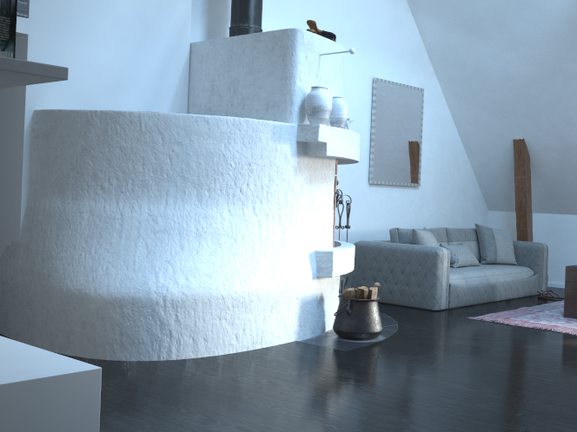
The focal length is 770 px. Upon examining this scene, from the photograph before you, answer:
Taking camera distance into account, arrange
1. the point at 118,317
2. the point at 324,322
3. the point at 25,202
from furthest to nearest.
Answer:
the point at 324,322 → the point at 25,202 → the point at 118,317

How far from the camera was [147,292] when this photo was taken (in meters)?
4.88

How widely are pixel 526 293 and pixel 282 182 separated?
14.0 ft

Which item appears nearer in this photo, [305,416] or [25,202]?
[305,416]

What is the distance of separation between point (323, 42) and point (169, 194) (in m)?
1.74

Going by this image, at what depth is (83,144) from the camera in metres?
5.34

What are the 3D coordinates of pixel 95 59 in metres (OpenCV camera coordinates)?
(-1.44, -1.18, 5.85)

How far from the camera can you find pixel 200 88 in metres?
6.39

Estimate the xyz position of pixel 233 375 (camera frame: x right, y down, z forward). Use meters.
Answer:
(-0.32, 0.93, 4.56)

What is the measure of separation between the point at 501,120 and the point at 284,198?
463cm

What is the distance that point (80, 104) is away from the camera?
19.0 ft

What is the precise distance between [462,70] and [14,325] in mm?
5972

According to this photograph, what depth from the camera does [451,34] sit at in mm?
8862

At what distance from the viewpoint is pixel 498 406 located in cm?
401

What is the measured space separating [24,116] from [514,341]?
13.0 feet

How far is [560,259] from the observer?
9.76 m

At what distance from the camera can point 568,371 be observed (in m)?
4.88

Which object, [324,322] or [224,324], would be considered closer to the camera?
[224,324]

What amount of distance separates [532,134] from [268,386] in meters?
6.05

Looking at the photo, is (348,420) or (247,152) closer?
(348,420)

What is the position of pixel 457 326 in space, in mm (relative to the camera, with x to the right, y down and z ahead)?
(1439, 944, 6506)

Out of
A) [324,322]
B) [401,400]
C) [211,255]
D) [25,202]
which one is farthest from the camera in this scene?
[324,322]

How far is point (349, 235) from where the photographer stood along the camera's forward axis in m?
8.38
